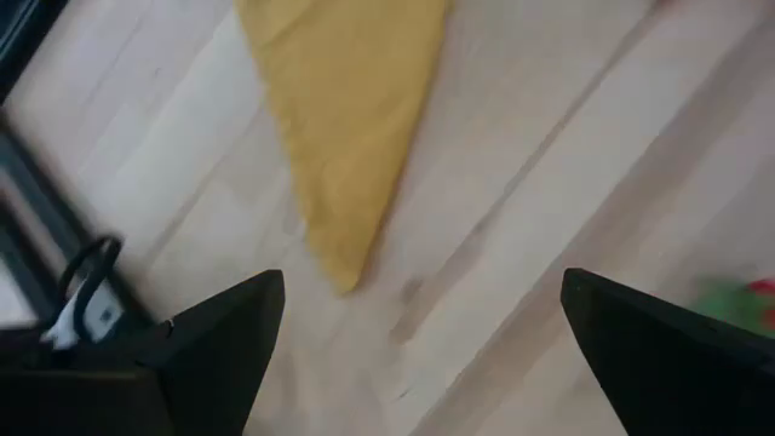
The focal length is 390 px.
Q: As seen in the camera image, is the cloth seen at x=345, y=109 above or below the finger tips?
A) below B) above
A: B)
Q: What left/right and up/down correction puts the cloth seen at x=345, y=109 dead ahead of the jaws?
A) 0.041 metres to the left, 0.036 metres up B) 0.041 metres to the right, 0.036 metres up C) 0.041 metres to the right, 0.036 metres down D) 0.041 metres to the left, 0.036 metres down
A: A)
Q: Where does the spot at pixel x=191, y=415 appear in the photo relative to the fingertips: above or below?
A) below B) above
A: A)
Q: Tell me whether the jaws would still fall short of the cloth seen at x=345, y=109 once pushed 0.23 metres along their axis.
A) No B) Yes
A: A)
